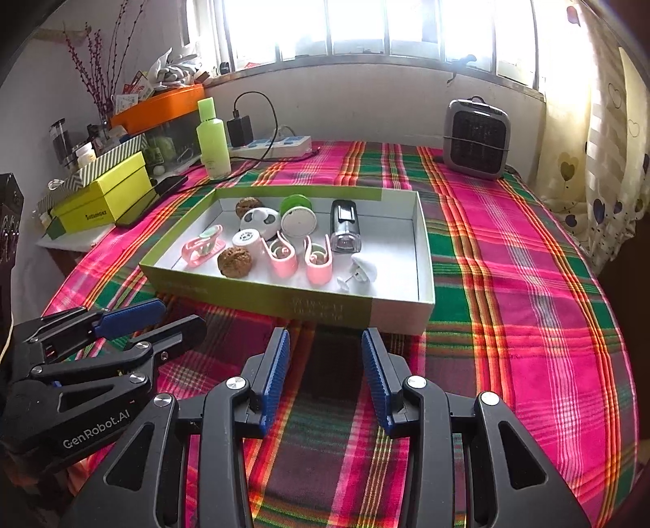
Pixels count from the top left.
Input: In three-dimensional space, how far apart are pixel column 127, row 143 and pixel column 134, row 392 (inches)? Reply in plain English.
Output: Around 22.5 inches.
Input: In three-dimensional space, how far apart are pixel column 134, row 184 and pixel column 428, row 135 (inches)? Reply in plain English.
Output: Around 27.2 inches.
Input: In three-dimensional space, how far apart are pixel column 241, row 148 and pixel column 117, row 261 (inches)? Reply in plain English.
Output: Around 13.4 inches.
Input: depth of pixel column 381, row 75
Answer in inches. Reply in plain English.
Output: 17.6 inches from the camera.
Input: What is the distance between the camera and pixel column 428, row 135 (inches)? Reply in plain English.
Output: I'd say 20.3 inches.
